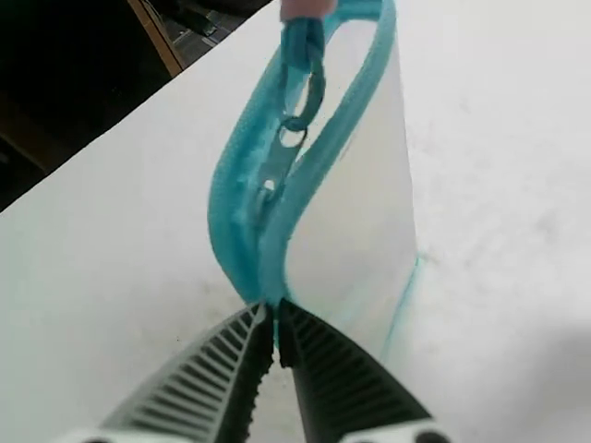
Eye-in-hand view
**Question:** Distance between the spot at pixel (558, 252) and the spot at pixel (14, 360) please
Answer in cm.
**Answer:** 46.4 centimetres

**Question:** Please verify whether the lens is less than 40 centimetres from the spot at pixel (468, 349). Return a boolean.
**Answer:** true

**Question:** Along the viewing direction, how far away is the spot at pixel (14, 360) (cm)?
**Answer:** 38.9 centimetres

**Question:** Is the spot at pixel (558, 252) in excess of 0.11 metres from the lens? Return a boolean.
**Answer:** true

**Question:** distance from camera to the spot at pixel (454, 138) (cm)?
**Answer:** 33.7 centimetres

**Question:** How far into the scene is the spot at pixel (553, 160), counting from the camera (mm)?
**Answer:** 299 millimetres

